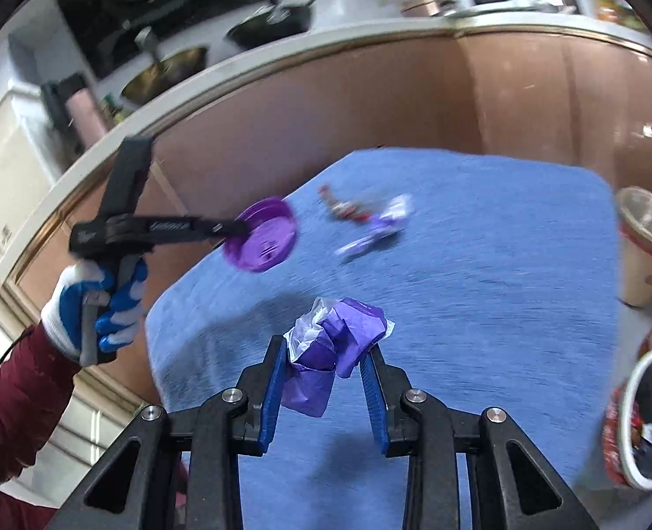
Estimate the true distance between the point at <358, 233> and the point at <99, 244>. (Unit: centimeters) Just about 30.5 cm.
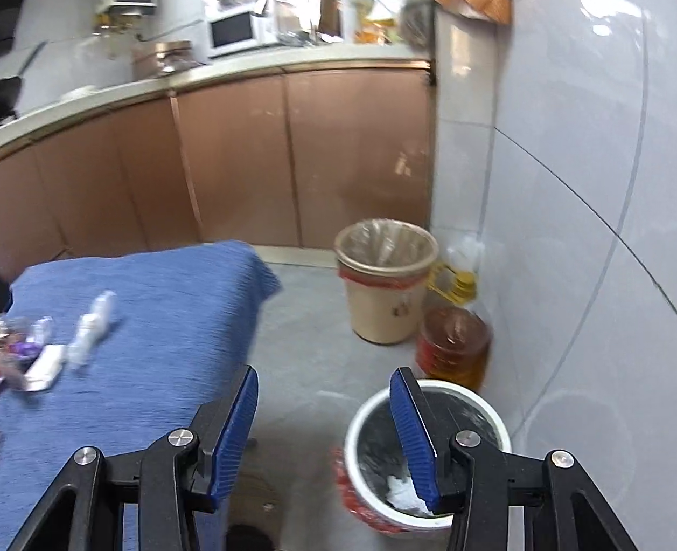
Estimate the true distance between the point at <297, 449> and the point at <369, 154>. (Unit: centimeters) Just about 86.7 cm.
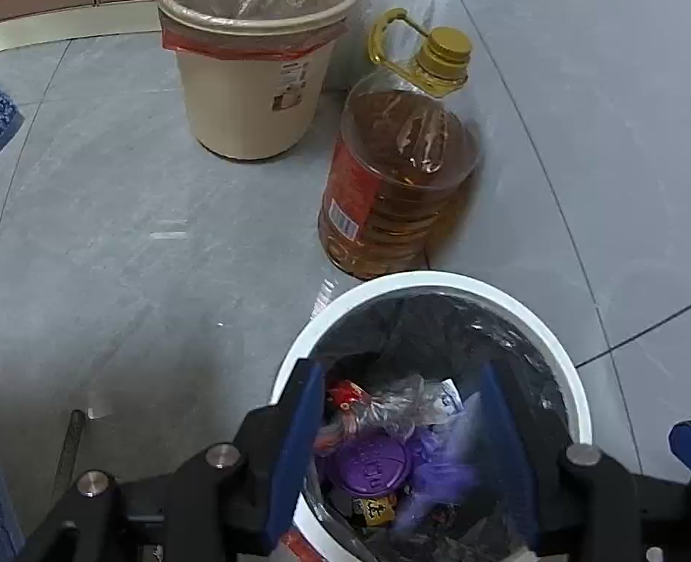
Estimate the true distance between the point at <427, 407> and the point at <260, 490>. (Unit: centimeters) Just about 38.5 cm.
